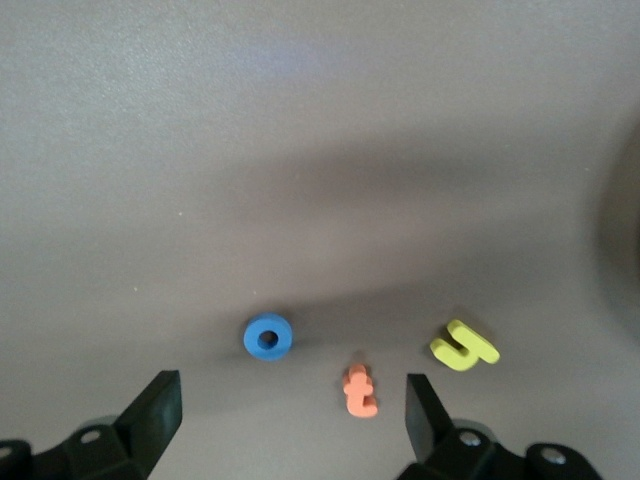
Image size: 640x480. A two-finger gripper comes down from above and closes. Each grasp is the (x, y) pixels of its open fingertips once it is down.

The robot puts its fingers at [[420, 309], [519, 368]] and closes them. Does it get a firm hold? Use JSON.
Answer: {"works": true}

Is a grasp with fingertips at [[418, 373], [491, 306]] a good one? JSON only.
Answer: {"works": true}

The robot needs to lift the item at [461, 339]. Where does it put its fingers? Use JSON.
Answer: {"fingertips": [[435, 376], [494, 319]]}

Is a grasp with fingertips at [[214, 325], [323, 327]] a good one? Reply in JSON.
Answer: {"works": true}

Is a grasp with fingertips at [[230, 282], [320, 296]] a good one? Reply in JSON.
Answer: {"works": false, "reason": "misses"}

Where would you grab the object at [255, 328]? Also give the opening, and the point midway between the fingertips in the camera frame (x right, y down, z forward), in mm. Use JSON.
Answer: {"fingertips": [[225, 327], [312, 338]], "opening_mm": 47, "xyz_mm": [-28, 49, 207]}

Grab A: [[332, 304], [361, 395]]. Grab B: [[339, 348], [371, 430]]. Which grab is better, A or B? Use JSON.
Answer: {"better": "B", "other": "finger_hits_object"}

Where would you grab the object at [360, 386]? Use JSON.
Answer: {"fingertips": [[343, 334], [371, 440]]}

